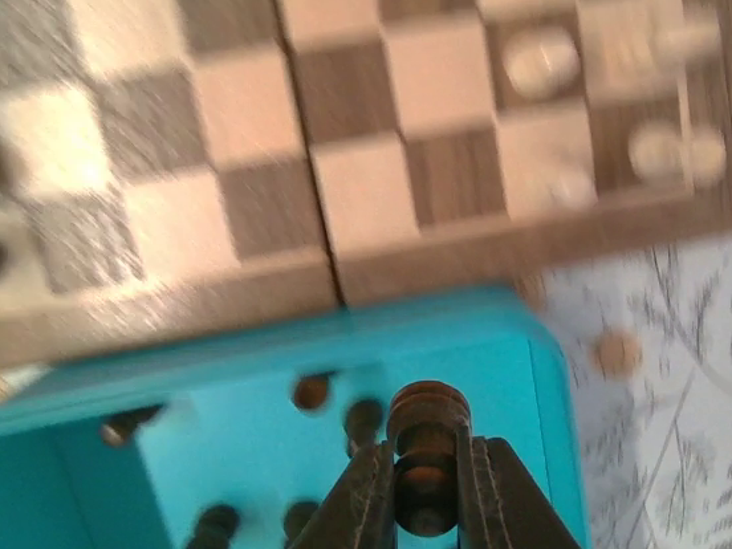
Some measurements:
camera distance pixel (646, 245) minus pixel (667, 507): -5 cm
